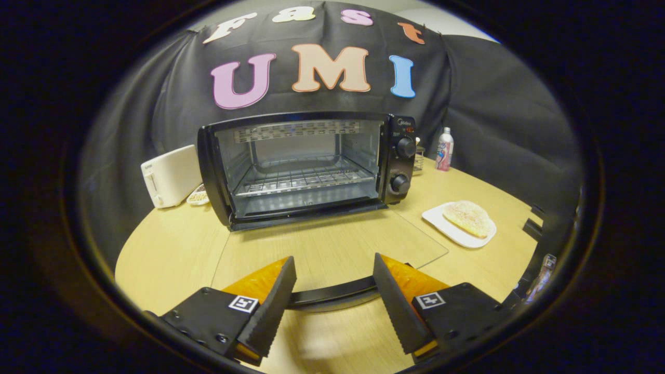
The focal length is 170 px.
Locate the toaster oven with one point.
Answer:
(306, 169)

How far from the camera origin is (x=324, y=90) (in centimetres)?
59.0

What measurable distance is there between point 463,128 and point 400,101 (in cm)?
45.3

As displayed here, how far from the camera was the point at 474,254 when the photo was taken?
7.07 inches

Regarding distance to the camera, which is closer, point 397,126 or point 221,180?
point 221,180

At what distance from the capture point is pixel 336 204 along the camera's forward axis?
285 millimetres

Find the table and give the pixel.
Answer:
(171, 249)

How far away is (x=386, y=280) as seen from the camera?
0.10m

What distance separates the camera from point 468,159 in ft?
2.53

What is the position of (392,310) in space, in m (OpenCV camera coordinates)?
(0.035, 0.083, 0.077)

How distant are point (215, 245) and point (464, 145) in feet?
3.97

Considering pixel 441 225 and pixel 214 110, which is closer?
pixel 441 225

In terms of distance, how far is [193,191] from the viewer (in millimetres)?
394

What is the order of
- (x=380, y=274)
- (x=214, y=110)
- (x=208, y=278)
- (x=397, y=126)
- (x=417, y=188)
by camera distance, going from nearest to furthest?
(x=380, y=274), (x=208, y=278), (x=397, y=126), (x=417, y=188), (x=214, y=110)

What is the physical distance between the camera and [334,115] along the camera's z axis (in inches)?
8.10

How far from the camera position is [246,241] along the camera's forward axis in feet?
0.82

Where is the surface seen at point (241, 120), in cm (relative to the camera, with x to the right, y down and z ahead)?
(-11.8, -10.5, 17.1)

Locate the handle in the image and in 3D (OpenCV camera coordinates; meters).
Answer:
(332, 296), at (-0.003, 0.110, 0.132)

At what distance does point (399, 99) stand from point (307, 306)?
0.93 metres

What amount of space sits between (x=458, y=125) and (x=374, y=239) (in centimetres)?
102.3
